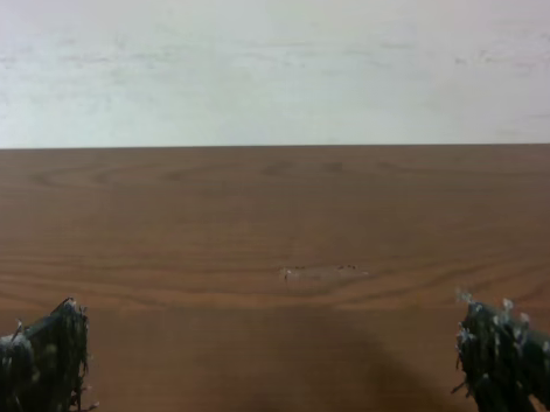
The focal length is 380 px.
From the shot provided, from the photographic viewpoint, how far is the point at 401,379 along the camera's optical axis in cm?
26.7

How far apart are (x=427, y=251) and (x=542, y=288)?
0.10 metres

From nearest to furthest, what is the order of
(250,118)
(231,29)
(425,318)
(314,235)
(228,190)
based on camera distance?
(425,318) → (314,235) → (228,190) → (231,29) → (250,118)

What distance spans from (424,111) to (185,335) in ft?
1.62

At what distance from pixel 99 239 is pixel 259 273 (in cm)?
18.1

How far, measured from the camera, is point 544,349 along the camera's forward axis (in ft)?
0.23

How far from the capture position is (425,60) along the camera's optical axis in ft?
1.82

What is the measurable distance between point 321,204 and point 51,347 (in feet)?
1.31

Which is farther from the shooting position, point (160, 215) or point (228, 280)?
point (160, 215)

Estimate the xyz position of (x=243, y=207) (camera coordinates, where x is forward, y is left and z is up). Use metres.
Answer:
(0.461, 0.039, -0.001)

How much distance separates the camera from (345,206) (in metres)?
0.46

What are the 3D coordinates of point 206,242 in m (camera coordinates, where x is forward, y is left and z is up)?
(0.401, 0.073, -0.038)

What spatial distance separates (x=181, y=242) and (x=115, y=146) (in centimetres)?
30.0

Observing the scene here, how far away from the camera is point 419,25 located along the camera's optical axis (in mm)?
532

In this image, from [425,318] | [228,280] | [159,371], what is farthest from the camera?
[228,280]

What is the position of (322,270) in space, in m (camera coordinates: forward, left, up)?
(0.364, -0.045, -0.061)

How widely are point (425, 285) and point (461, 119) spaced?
0.36 m

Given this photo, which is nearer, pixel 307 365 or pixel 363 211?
pixel 307 365

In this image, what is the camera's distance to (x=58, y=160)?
0.57 meters

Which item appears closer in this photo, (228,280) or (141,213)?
(228,280)

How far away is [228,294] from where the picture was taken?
0.34 metres

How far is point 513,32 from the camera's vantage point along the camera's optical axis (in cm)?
54.0

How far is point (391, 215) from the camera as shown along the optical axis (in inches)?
17.60
